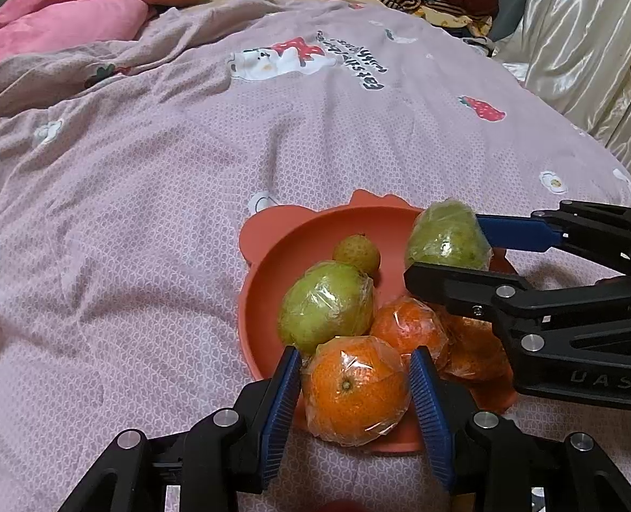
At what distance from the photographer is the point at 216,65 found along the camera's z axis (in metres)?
0.304

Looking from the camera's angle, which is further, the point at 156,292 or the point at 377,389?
the point at 156,292

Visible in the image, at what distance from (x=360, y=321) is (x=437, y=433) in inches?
2.68

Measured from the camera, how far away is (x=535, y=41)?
1.009 metres

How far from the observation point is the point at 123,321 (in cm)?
14.7

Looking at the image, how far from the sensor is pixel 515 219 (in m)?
0.148

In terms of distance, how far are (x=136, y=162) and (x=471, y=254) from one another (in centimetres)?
21.8

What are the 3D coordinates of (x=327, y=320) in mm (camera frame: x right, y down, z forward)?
(5, 26, 133)

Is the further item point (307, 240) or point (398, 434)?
point (307, 240)

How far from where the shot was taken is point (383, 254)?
0.187m

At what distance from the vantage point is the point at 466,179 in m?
0.245

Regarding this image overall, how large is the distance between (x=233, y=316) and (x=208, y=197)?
0.083m

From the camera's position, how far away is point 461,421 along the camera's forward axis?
72mm

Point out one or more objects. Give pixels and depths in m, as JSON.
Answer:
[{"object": "orange", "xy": [357, 391], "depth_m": 0.098}, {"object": "plate", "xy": [268, 278], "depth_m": 0.160}]

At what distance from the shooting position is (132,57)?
11.69 inches

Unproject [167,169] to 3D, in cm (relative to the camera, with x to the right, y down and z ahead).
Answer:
(-10.2, -6.0, 20.8)

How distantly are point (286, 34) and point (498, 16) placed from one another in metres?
1.554

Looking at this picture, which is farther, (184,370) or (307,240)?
(307,240)
